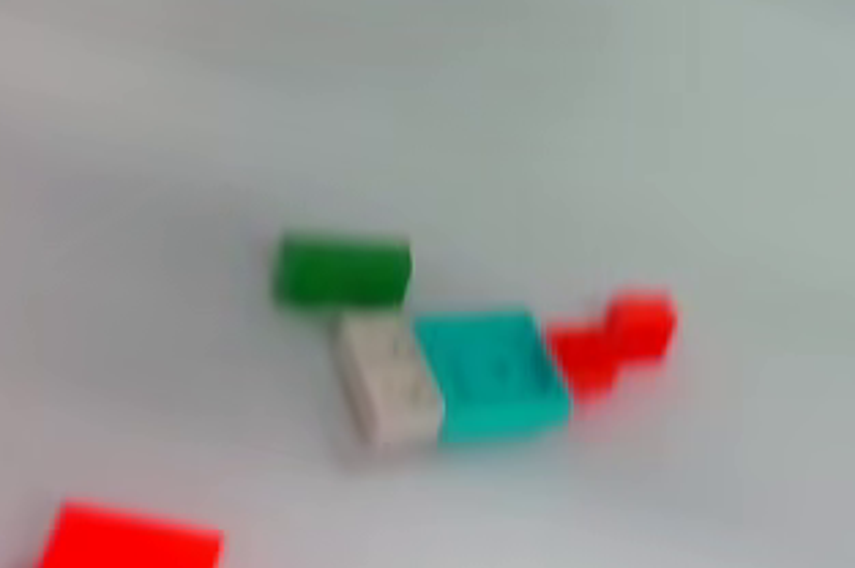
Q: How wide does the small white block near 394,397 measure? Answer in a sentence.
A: I'd put it at 2 cm.
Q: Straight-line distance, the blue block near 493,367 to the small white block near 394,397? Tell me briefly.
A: Best guess: 3 cm.
